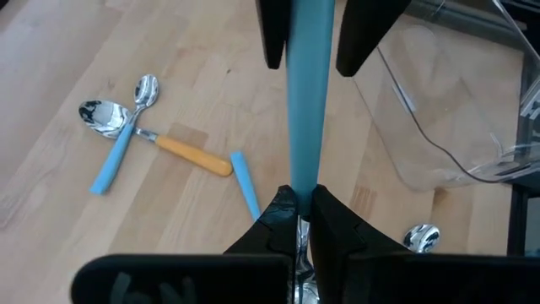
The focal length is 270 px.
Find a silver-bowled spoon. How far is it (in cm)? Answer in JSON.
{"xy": [147, 89], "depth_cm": 33.7}
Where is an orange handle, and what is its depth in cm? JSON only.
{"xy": [220, 165], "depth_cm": 31.9}
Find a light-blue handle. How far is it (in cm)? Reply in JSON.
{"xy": [110, 169], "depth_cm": 30.9}
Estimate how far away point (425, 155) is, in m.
0.341
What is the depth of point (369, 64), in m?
0.379
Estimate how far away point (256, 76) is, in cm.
36.5
